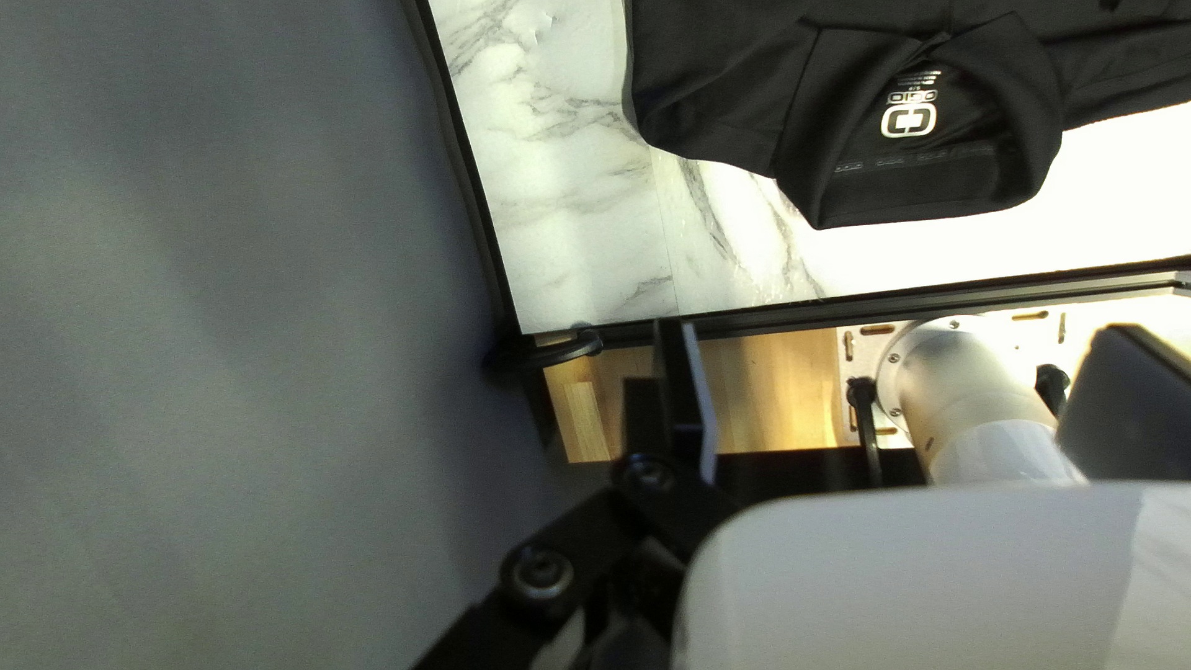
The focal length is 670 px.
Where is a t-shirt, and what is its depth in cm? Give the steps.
Position in the image: (895, 103)
Edges: (635, 114), (1124, 114)
Span in the image = 1124 − 635 = 489 px
Physical span ≈ 35.0 cm
Distance = focal length × physical span / span in the image = 670 × 35.0 / 489 = 48.0 cm
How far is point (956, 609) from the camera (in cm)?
6.4
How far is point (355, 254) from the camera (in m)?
0.474
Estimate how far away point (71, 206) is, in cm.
28.9
